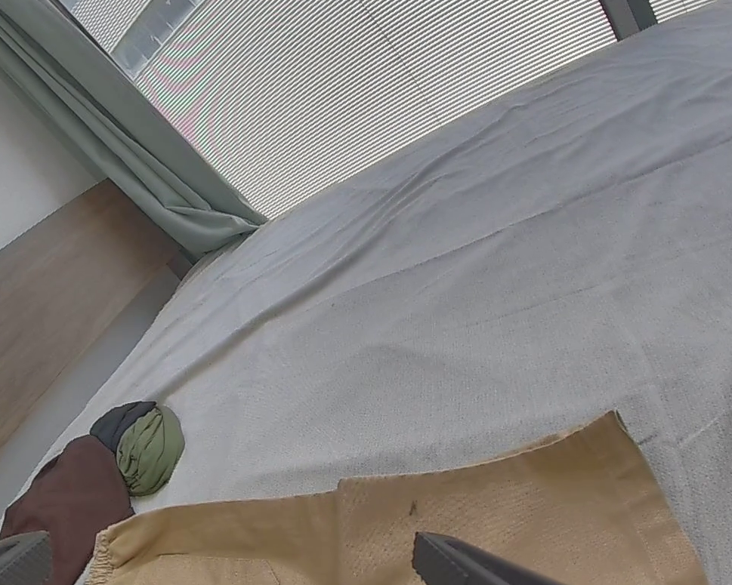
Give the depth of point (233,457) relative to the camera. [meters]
About 0.383 m.
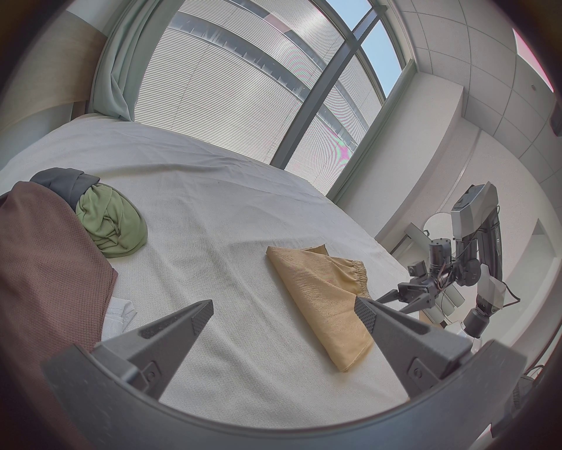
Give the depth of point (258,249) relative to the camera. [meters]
About 0.310 m.
